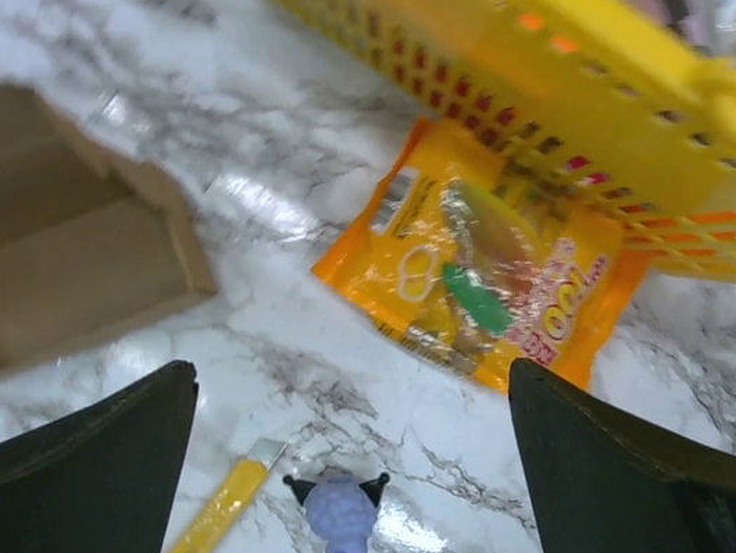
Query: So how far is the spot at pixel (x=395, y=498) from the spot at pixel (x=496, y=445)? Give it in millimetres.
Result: I get 83 millimetres.
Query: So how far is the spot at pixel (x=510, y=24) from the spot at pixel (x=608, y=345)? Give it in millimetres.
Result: I get 263 millimetres.
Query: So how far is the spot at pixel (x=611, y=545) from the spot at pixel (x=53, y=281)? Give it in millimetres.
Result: I get 413 millimetres.
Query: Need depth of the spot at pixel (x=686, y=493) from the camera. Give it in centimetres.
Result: Around 6.4 centimetres.
